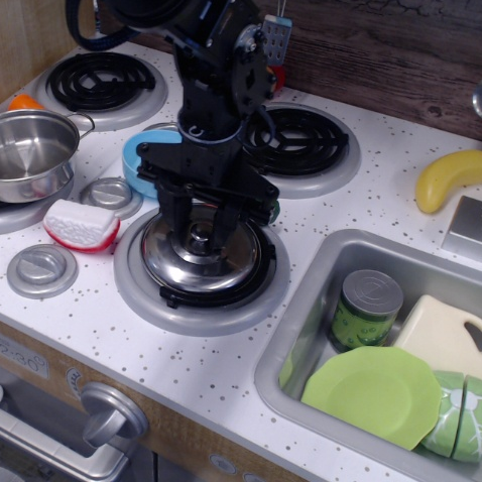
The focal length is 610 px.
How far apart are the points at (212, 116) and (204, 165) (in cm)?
4.5
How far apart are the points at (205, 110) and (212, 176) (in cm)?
5.5
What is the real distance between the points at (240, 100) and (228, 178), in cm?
7.6
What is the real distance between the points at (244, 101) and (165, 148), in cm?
9.0
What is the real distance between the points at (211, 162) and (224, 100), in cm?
5.4
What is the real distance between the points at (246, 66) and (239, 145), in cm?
9.8
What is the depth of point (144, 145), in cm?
42.6
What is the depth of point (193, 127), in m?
0.37
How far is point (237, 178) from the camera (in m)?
0.41
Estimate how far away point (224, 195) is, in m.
0.42
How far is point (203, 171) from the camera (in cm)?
40.0
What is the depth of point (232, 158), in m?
0.41
